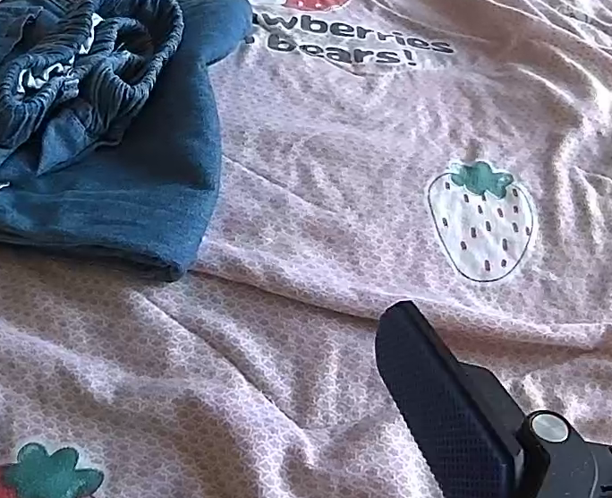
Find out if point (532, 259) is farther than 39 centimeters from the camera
No
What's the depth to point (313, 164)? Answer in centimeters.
Approx. 27.7 centimeters
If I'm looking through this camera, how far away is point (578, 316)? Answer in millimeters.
Approx. 230 millimeters
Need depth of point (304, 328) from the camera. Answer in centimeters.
Approx. 21.8 centimeters
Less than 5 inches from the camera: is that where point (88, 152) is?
No
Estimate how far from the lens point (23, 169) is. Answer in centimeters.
Approx. 22.7 centimeters
